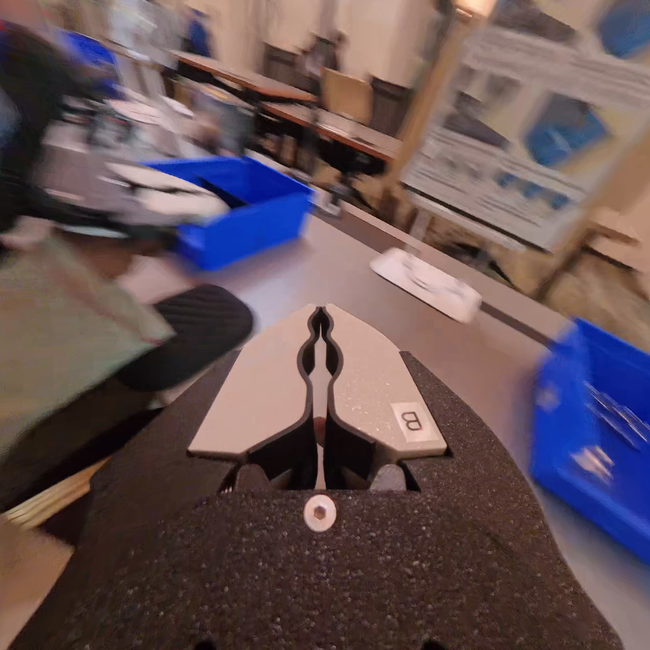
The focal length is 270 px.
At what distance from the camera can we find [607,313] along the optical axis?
245.1 cm

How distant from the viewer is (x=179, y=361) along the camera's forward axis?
0.320m

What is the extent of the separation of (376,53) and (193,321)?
5421mm

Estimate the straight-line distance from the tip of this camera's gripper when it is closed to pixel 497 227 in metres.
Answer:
0.482

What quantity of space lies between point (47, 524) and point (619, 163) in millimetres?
841

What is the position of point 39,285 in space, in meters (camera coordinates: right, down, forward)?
(-0.211, -0.029, 0.201)

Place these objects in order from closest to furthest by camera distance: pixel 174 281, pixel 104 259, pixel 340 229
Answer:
pixel 104 259, pixel 174 281, pixel 340 229

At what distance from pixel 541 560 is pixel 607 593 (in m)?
0.404

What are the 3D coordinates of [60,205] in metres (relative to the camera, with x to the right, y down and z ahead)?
(-0.172, -0.078, 0.177)

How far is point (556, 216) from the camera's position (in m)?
0.439

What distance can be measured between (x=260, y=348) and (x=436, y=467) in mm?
64

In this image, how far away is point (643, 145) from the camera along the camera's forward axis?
37.5 centimetres

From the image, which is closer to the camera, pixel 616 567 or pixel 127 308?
pixel 127 308

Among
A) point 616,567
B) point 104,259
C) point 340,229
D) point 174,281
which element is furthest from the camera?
point 340,229

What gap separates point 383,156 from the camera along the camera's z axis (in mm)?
1712

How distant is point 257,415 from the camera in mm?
73

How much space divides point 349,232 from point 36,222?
24.36 inches

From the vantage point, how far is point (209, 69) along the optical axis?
2.139 m

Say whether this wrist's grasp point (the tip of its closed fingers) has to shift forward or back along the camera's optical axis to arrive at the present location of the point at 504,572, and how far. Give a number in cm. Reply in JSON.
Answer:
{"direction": "back", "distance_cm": 10.1}

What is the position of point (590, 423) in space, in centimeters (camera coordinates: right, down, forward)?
(28.4, 10.5, 29.1)

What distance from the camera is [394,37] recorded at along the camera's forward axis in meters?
3.868

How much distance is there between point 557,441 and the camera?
1.073 ft

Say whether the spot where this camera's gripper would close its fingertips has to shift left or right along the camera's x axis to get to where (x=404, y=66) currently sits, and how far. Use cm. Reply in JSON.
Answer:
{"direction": "right", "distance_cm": 127.9}

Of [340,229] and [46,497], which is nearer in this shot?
[46,497]

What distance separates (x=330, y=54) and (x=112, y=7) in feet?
8.167

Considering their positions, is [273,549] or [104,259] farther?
[104,259]

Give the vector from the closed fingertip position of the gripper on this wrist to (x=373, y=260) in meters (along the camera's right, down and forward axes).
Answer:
(0.117, -0.145, 0.504)
